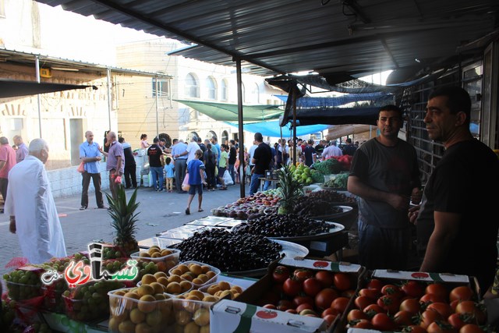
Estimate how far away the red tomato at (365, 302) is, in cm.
190.4
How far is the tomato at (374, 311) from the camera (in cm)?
179.4
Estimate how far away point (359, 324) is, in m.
1.627
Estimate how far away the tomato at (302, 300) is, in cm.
215.0
